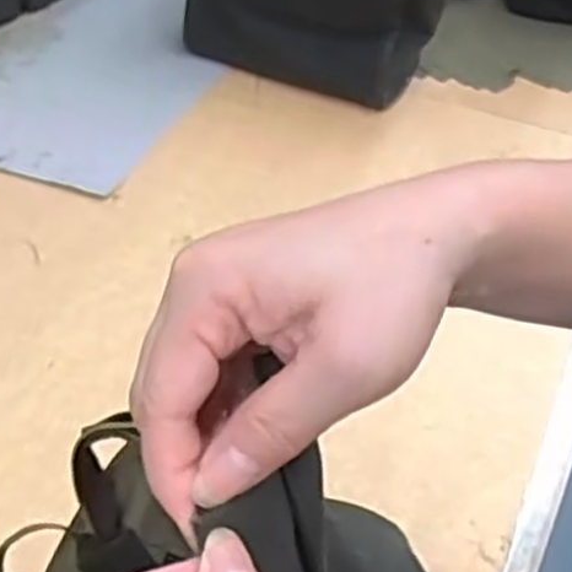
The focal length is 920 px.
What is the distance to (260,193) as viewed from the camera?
0.823m

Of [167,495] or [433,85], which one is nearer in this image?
[167,495]

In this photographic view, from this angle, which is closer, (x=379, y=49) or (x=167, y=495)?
(x=167, y=495)

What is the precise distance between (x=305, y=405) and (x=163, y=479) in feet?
0.155

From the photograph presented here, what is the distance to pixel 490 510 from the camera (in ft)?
2.005

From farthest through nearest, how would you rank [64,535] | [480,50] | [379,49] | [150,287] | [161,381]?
[480,50]
[379,49]
[150,287]
[64,535]
[161,381]

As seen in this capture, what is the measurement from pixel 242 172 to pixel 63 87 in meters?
0.222

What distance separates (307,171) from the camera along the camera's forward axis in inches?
33.49

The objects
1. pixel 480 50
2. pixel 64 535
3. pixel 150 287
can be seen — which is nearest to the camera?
pixel 64 535

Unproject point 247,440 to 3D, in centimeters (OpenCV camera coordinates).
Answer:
(-1.1, 4.2, 25.9)

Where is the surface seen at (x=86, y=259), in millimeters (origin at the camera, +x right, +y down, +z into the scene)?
(-164, -22, 765)

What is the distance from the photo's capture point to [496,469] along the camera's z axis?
0.632m

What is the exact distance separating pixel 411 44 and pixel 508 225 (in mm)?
657

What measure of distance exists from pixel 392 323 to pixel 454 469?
40.8cm

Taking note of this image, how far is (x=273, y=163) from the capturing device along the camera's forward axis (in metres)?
0.848

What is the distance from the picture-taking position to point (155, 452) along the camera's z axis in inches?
10.21

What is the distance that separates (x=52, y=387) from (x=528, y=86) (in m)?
0.589

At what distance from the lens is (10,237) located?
2.549 feet

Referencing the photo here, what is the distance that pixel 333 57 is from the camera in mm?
925

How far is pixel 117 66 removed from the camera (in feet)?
3.112

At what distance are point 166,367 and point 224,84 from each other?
730 mm

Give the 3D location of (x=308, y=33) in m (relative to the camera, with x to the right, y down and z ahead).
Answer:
(0.023, -0.256, 0.917)
